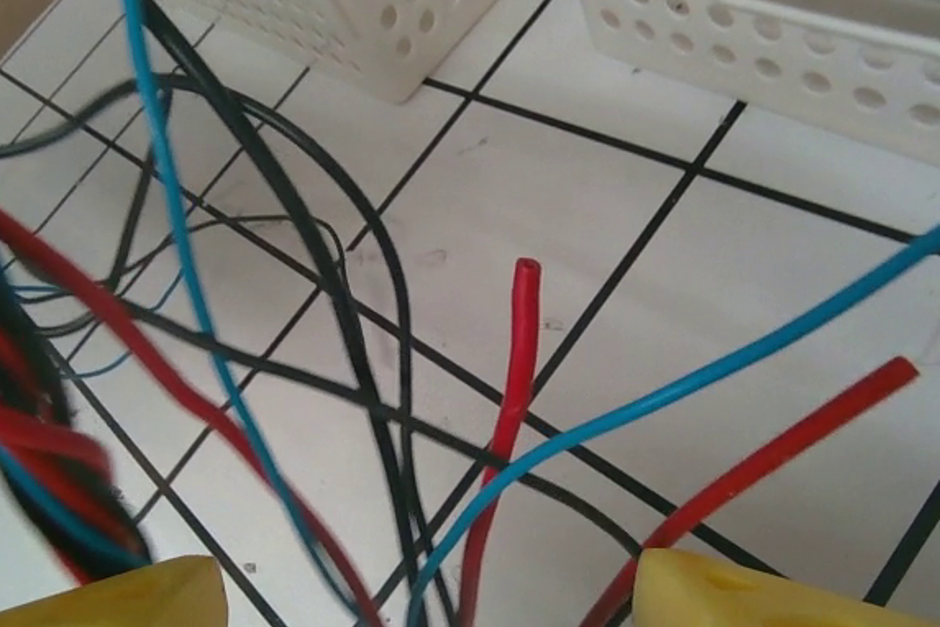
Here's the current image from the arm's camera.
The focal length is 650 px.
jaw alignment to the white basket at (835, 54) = 11 centimetres right, 7 centimetres up
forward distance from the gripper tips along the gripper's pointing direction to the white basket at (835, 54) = 12 centimetres
